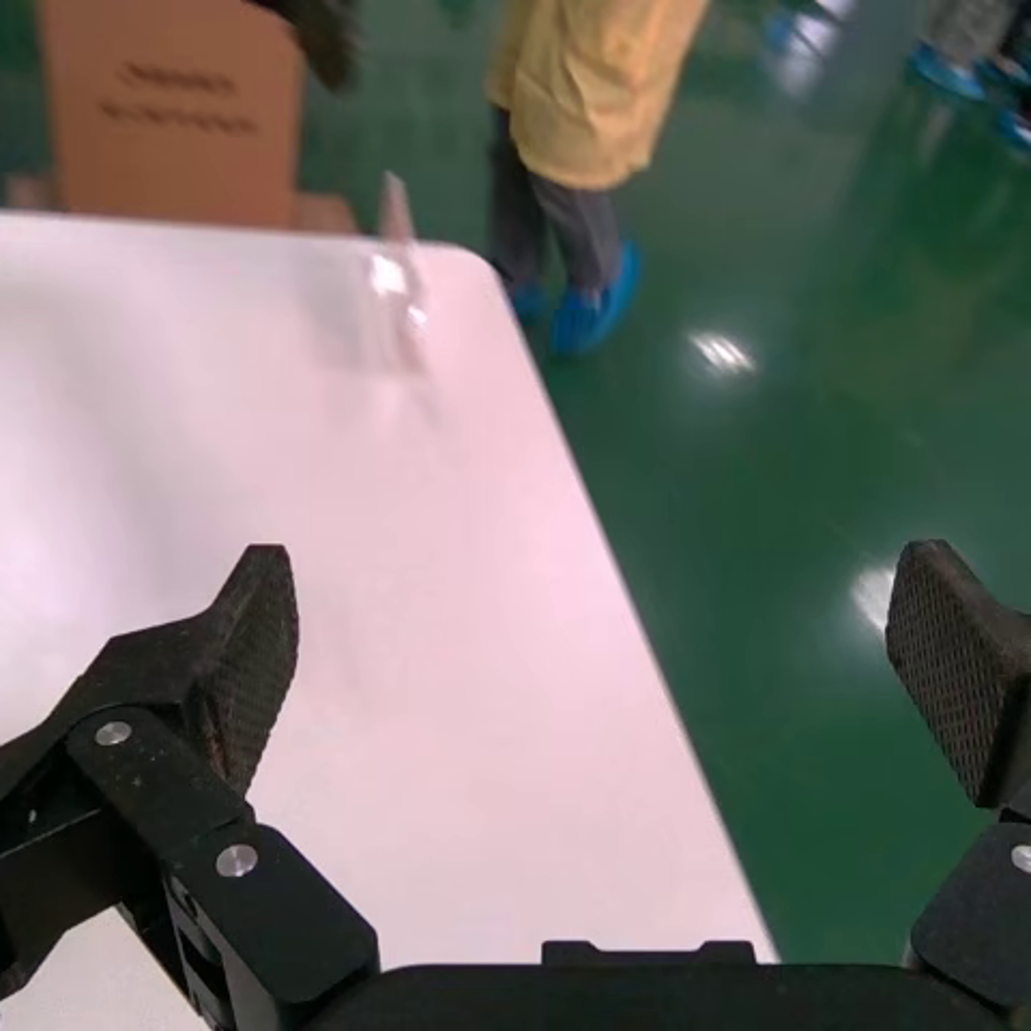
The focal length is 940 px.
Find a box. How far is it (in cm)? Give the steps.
Location: (175, 74)
Endpoints: (50, 113), (299, 113)
Size in the image = 299 - 50 = 249 px
Physical size ≈ 36.2 cm
Depth = focal length × physical size / size in the image = 940 × 36.2 / 249 = 136.7 cm
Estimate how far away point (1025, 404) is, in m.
2.345
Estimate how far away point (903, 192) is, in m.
3.003
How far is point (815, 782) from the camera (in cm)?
150.8
